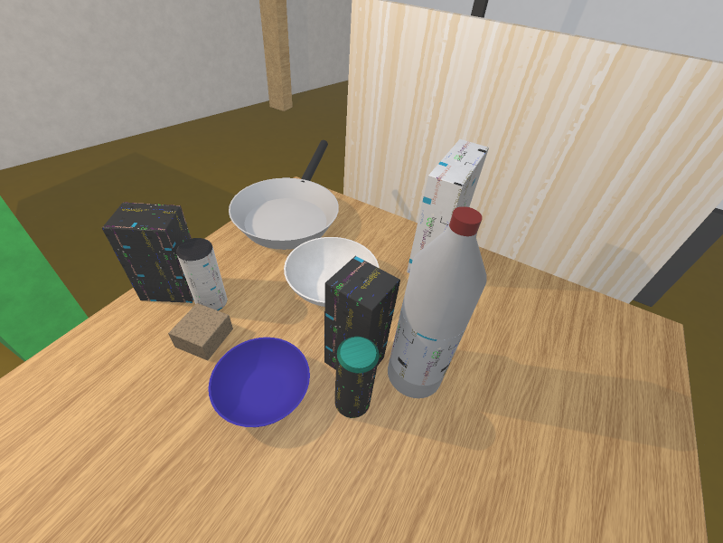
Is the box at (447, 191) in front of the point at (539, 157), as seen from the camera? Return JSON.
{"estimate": true}

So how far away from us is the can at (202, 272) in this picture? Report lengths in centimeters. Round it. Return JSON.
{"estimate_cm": 57}

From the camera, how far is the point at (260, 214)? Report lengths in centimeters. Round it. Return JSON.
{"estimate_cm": 85}

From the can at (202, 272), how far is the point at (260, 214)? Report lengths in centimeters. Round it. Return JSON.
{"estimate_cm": 31}

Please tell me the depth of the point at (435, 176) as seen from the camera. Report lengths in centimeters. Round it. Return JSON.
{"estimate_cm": 60}

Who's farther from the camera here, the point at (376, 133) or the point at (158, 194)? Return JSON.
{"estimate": "point at (158, 194)"}

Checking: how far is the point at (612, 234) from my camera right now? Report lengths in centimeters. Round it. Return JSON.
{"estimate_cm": 95}

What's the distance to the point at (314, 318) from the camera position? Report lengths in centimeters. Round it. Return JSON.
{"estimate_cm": 65}

